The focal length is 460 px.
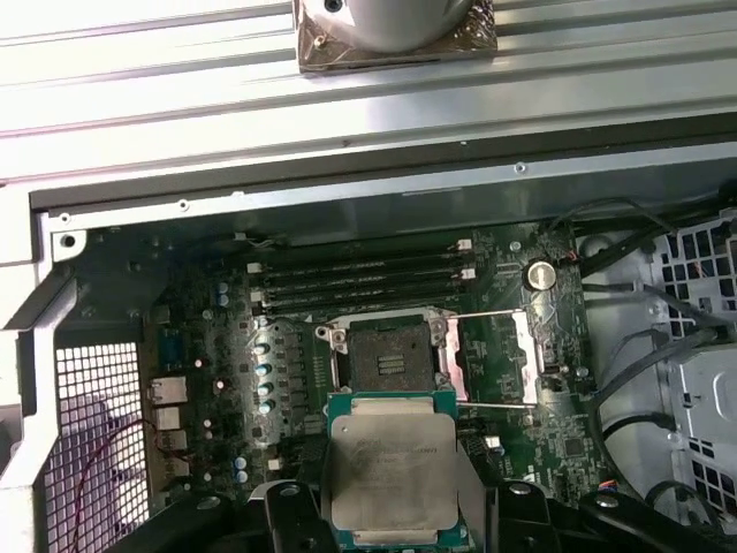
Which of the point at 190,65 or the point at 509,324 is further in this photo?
the point at 190,65

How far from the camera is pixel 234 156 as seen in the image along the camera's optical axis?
1.183 feet

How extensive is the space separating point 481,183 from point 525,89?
0.730 ft

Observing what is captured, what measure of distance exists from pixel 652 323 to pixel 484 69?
23.4 cm

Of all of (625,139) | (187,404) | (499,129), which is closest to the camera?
(625,139)

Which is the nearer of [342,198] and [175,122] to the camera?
[342,198]

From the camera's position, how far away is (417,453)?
0.157 metres

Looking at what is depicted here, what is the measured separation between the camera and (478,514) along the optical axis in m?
0.118

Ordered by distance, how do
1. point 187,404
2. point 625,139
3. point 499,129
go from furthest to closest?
point 499,129, point 187,404, point 625,139

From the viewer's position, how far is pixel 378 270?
1.083ft

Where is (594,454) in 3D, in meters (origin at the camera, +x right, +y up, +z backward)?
(0.161, -0.122, -0.318)

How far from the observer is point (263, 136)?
1.192 feet

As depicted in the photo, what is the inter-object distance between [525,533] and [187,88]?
0.389 meters

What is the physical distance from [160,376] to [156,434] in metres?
0.043

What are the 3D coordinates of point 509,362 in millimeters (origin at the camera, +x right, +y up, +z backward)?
(102, -57, -325)

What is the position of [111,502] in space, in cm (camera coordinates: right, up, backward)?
(-14.0, -12.2, -24.8)

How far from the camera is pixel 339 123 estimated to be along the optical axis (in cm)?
36.3

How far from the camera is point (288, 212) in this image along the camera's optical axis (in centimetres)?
24.7

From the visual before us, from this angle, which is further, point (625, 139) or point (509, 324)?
point (509, 324)

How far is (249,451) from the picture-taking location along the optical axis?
32.3 cm

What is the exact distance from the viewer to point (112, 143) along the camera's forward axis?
36.4cm

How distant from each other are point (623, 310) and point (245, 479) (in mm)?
301

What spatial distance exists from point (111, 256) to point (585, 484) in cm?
33.3
